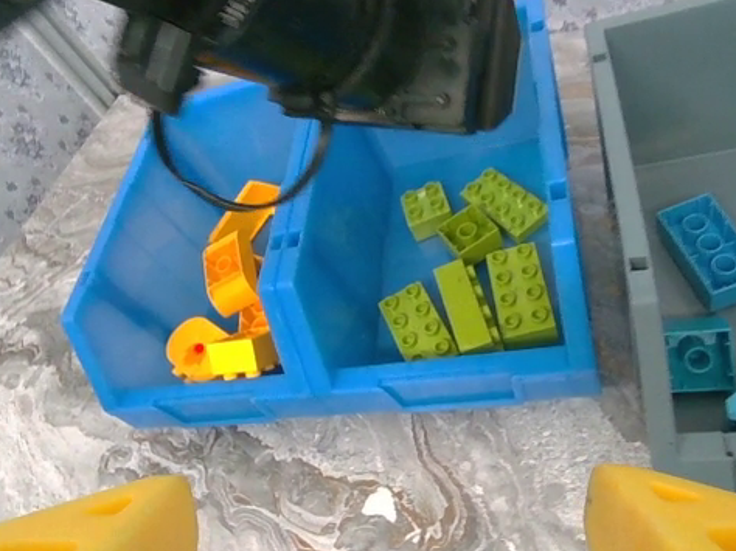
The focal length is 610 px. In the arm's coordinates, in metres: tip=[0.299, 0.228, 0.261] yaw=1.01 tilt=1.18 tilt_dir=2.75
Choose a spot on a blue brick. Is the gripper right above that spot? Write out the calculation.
Blue brick: at (716, 259)
Going straight down, the gripper lands: below the picture
Offset right in the picture ~ 0.111 m
Offset up in the picture ~ 0.182 m
Picture right, in the arm's axes = (cos(yaw), sin(yaw)) = (cos(1.01), sin(1.01)) = (0.532, 0.847)
Picture up, in the arm's axes = (-sin(yaw), cos(yaw)) = (-0.847, 0.532)
Move = offset right * picture right + offset up * picture up = 0.111 * (0.532, 0.847) + 0.182 * (-0.847, 0.532) = (-0.095, 0.191) m
Target = tip + move = (0.299, 0.228) + (-0.095, 0.191) = (0.204, 0.419) m
Length of the move = sqrt((-0.095)**2 + 0.191**2) = 0.213 m
Lined up (within 0.02 m)? 0.213 >= 0.02, so no
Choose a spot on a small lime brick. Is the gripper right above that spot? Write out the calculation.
Small lime brick: at (416, 326)
Going straight down, the gripper lands: below the picture
Offset right in the picture ~ -0.063 m
Offset up in the picture ~ 0.185 m
Picture right, in the arm's axes = (cos(yaw), sin(yaw)) = (cos(1.01), sin(1.01)) = (0.532, 0.847)
Picture up, in the arm's axes = (-sin(yaw), cos(yaw)) = (-0.847, 0.532)
Move = offset right * picture right + offset up * picture up = -0.063 * (0.532, 0.847) + 0.185 * (-0.847, 0.532) = (-0.190, 0.045) m
Target = tip + move = (0.299, 0.228) + (-0.190, 0.045) = (0.109, 0.273) m
Length of the move = sqrt((-0.190)**2 + 0.045**2) = 0.195 m
Lined up (within 0.02 m)? 0.195 >= 0.02, so no
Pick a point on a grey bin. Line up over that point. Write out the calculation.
Grey bin: at (707, 81)
Going straight down, the gripper lands: below the picture
Offset right in the picture ~ 0.140 m
Offset up in the picture ~ 0.281 m
Picture right, in the arm's axes = (cos(yaw), sin(yaw)) = (cos(1.01), sin(1.01)) = (0.532, 0.847)
Picture up, in the arm's axes = (-sin(yaw), cos(yaw)) = (-0.847, 0.532)
Move = offset right * picture right + offset up * picture up = 0.140 * (0.532, 0.847) + 0.281 * (-0.847, 0.532) = (-0.164, 0.268) m
Target = tip + move = (0.299, 0.228) + (-0.164, 0.268) = (0.135, 0.496) m
Length of the move = sqrt((-0.164)**2 + 0.268**2) = 0.314 m
Lined up before moving (within 0.02 m)? 0.314 >= 0.02, so no
